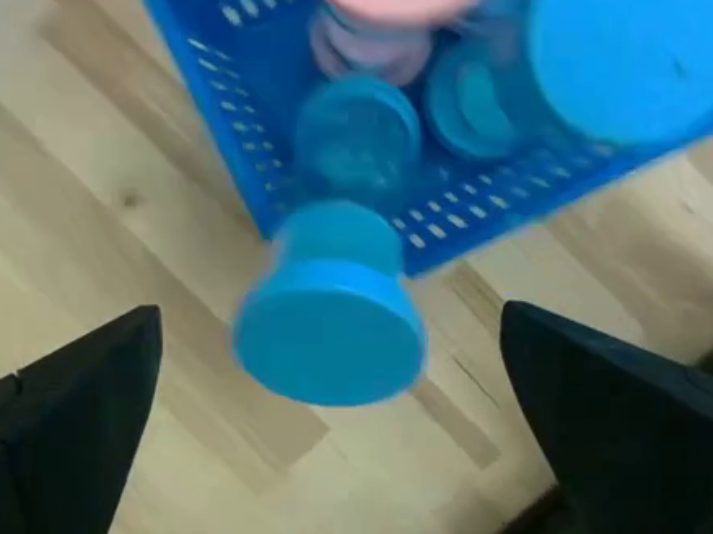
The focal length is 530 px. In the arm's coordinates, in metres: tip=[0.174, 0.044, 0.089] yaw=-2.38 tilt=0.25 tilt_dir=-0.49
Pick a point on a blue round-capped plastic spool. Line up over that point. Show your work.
Blue round-capped plastic spool: at (331, 336)
Where the gripper would land: (344, 331)
Gap right in the picture: about -0.003 m
Gap up in the picture: about 0.001 m
Picture right, in the arm's axes = (cos(yaw), sin(yaw)) = (cos(-2.38), sin(-2.38)) = (-0.724, -0.690)
Picture up, in the arm's axes = (-sin(yaw), cos(yaw)) = (0.690, -0.724)
Move = gap right * picture right + gap up * picture up = -0.003 * (-0.724, -0.690) + 0.001 * (0.690, -0.724) = (0.003, 0.001) m
Goal = tip + move = (0.174, 0.044) + (0.003, 0.001) = (0.177, 0.045) m
Distance to move = sqrt(0.003^2 + 0.001^2) = 0.003 m
Lined up already (within 0.02 m)? 0.003 < 0.02, so yes
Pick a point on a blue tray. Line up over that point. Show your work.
Blue tray: at (233, 2)
Where the gripper would land: (344, 331)
Gap right in the picture: about -0.038 m
Gap up in the picture: about 0.090 m
Picture right, in the arm's axes = (cos(yaw), sin(yaw)) = (cos(-2.38), sin(-2.38)) = (-0.724, -0.690)
Picture up, in the arm's axes = (-sin(yaw), cos(yaw)) = (0.690, -0.724)
Move = gap right * picture right + gap up * picture up = -0.038 * (-0.724, -0.690) + 0.090 * (0.690, -0.724) = (0.090, -0.039) m
Goal = tip + move = (0.174, 0.044) + (0.090, -0.039) = (0.264, 0.005) m
Distance to move = sqrt(0.090^2 + (-0.039)^2) = 0.098 m
Lined up already (within 0.02 m)? 0.098 >= 0.02, so no
